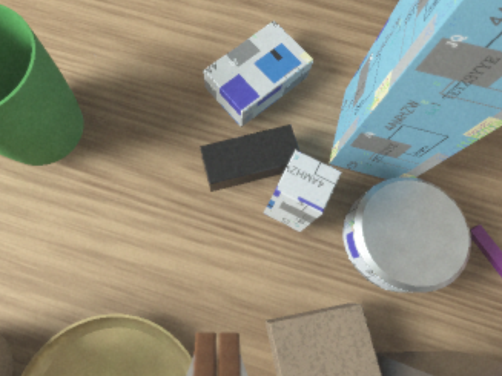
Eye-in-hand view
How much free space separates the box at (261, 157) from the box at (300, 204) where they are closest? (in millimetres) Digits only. 5
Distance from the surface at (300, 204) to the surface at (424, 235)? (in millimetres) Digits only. 102
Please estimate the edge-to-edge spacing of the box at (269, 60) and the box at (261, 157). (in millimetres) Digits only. 17
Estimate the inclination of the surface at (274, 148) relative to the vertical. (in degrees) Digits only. 90
